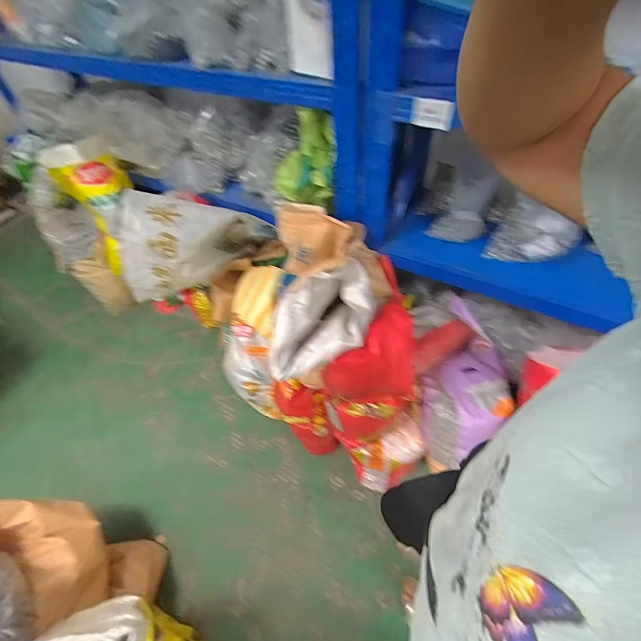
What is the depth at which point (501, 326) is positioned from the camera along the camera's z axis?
1.311 metres

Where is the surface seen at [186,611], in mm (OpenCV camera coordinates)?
(-421, 916, 1098)

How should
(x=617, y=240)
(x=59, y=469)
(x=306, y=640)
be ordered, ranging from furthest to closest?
(x=59, y=469) > (x=306, y=640) > (x=617, y=240)

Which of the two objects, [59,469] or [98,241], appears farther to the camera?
[98,241]

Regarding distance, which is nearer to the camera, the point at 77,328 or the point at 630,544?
the point at 630,544

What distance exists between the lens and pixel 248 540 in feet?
3.793

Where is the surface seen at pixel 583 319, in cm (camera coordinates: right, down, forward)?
(74.8, -0.4, 99.0)

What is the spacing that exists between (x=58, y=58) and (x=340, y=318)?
1.957 m

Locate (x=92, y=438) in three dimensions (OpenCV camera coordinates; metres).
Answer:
(-0.976, 0.504, 1.491)

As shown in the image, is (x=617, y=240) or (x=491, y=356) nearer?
(x=617, y=240)

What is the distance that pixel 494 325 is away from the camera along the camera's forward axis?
131.5 centimetres

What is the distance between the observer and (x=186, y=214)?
1200 mm

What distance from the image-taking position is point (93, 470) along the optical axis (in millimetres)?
1386

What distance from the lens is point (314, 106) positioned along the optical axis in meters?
0.991

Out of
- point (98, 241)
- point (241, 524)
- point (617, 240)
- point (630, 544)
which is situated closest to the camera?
point (630, 544)

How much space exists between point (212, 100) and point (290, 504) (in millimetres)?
1653

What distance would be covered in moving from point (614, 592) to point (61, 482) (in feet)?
5.732

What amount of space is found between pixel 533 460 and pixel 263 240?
132.1cm

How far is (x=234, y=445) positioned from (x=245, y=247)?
772 mm

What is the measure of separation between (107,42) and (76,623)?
5.716 ft

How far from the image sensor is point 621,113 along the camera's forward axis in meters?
0.210

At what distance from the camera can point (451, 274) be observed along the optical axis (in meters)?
1.108

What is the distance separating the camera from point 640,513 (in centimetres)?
16.1
